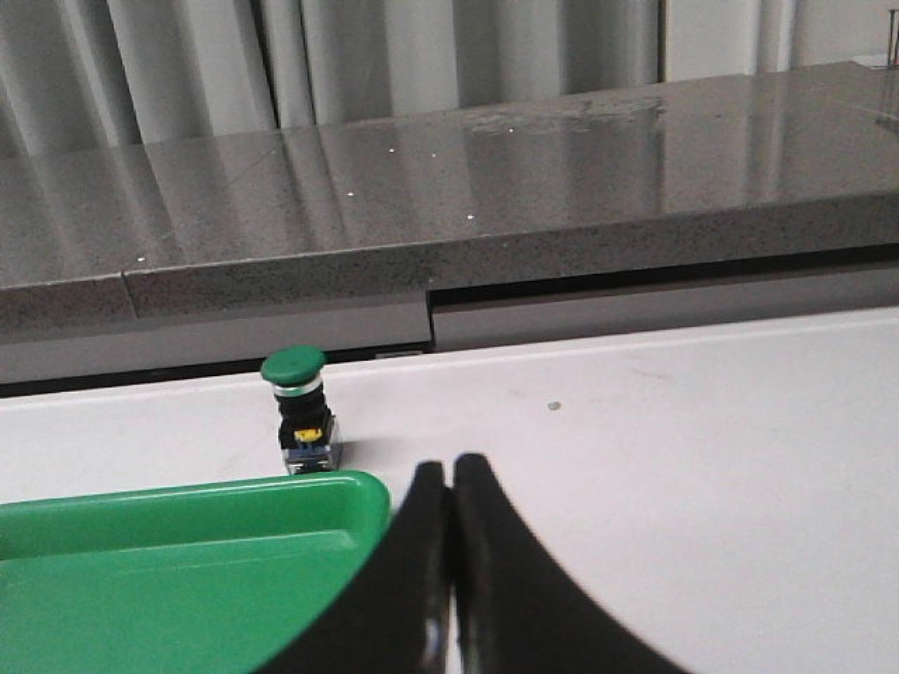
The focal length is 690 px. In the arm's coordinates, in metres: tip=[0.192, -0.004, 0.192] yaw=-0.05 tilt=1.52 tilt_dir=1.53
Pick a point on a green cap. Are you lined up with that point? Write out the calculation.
Green cap: at (295, 365)
Where the gripper would land if lowered vertically: below the image
Error right in the image ≈ -0.105 m
Error up in the image ≈ 0.266 m
Image right, in the arm's axes = (cos(yaw), sin(yaw)) = (cos(-0.05), sin(-0.05)) = (0.999, -0.050)
Image up, in the arm's axes = (-sin(yaw), cos(yaw)) = (0.050, 0.999)
Move = error right × image right + error up × image up = -0.105 × (0.999, -0.050) + 0.266 × (0.050, 0.999) = (-0.092, 0.271) m
Goal = tip + move = (0.192, -0.004) + (-0.092, 0.271) = (0.100, 0.267) m
Length of the move = √((-0.092)² + 0.271²) = 0.286 m
Lined up (within 0.02 m)? 0.286 ≥ 0.02, so no
